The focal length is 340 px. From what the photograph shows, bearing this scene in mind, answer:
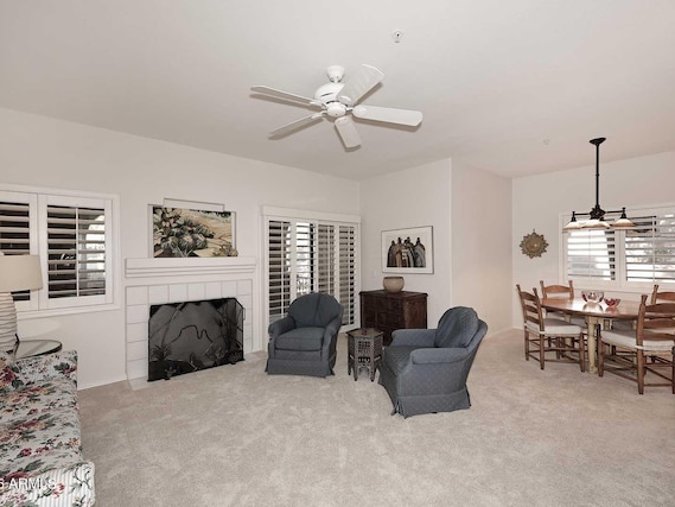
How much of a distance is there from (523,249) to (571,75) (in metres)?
3.85

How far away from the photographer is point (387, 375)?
10.9 ft

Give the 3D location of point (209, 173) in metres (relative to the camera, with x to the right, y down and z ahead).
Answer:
(-1.69, -1.05, 4.59)

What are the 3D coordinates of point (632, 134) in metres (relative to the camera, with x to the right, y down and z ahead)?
(3.38, -1.36, 3.81)

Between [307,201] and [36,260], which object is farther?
[307,201]

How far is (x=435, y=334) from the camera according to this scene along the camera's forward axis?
355 cm

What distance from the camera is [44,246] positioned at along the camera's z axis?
3.53 m

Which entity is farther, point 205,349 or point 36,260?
point 205,349

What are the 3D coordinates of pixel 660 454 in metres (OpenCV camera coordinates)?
(2.24, 1.39, 2.30)

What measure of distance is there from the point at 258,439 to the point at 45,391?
1496 mm

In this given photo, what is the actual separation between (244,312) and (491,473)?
3556 mm

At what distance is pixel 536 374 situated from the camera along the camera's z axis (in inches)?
151

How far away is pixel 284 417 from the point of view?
2.97 meters

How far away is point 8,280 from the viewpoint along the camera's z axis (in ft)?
9.11

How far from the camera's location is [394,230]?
221 inches

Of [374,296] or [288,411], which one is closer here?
[288,411]

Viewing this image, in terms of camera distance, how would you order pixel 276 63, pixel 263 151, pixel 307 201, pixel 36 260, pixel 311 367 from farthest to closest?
pixel 307 201 > pixel 263 151 > pixel 311 367 > pixel 36 260 > pixel 276 63

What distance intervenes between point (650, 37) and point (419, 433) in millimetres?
3135

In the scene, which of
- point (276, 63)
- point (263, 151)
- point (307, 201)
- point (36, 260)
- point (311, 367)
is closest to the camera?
point (276, 63)

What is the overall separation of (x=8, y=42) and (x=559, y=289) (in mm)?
6147

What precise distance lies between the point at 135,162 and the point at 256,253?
183cm

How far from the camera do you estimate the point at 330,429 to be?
276 cm

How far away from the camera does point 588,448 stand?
7.90 feet
